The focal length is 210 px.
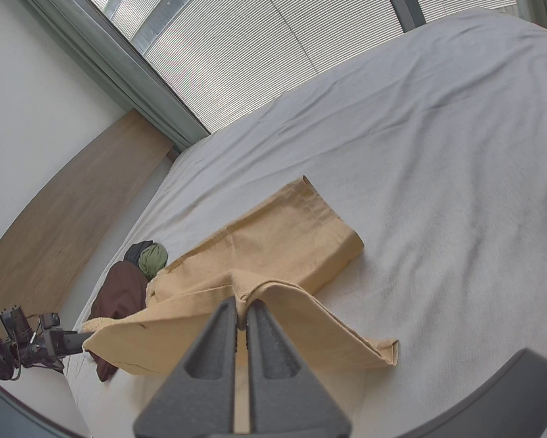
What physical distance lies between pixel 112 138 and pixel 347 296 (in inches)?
53.00

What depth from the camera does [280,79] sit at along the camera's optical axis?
984 mm

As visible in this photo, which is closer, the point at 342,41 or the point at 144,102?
the point at 342,41

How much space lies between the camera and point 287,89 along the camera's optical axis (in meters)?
1.026

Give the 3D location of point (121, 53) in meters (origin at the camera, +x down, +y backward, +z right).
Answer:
(-0.948, -0.745, -0.859)

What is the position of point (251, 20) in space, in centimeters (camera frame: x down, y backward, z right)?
(-98.9, -74.7, -7.4)

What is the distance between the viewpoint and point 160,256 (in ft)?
1.740

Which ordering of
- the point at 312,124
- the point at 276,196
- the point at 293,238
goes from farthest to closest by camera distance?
the point at 312,124, the point at 276,196, the point at 293,238

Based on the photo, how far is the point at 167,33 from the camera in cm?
78.0

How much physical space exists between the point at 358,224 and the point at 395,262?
8.0 centimetres

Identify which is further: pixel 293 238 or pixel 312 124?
pixel 312 124

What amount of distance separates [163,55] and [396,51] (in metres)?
1.233

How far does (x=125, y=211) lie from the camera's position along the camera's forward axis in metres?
0.948

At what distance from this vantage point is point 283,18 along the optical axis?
0.737 metres

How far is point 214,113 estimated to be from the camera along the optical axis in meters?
1.172

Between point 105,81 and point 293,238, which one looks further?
point 105,81

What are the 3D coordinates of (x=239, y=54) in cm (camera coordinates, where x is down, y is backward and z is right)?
(-88.2, -89.0, -15.6)

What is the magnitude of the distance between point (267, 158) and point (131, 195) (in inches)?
34.43

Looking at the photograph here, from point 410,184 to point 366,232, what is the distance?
103mm

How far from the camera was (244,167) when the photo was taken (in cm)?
62.0

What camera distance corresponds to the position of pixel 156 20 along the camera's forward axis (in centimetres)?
71.4

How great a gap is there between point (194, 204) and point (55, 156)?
0.898m

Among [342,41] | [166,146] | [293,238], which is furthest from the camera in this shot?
[166,146]
